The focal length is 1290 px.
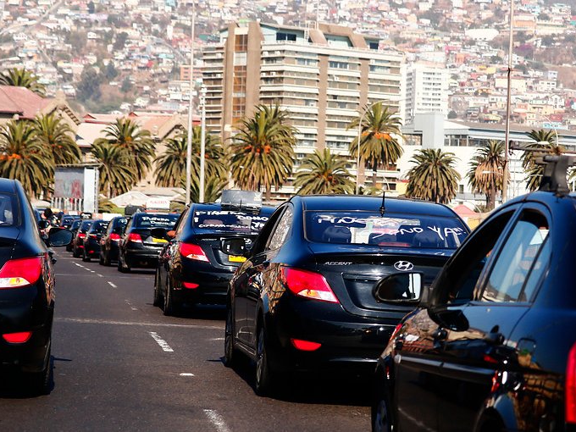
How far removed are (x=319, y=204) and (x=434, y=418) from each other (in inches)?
216

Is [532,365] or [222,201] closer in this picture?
[532,365]

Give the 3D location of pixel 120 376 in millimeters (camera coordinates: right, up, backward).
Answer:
(-1458, -1399, -11237)

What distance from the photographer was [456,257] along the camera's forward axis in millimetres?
6161

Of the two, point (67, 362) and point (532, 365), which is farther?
point (67, 362)

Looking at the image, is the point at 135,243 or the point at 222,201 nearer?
the point at 222,201

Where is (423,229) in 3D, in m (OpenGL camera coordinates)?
(1.12, -0.11, -10.69)

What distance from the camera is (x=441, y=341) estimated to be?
18.2ft

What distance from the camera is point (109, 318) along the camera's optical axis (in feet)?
57.5

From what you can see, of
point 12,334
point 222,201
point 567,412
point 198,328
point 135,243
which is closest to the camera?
point 567,412

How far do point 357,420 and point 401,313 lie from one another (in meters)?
0.85

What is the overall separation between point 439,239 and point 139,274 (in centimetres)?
2306

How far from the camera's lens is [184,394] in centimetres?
1032

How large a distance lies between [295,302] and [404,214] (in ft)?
5.53

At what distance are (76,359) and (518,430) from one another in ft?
28.0

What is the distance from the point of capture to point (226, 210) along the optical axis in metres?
18.8

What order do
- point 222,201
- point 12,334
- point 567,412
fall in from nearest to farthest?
1. point 567,412
2. point 12,334
3. point 222,201

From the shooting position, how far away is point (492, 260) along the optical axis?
5.55 meters

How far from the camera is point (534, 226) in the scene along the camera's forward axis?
17.0 feet

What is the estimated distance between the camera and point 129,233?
33161mm

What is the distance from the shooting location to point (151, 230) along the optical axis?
107 ft

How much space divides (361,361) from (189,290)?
324 inches

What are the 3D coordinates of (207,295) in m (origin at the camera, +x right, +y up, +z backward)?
(-1.09, -1.07, -17.41)
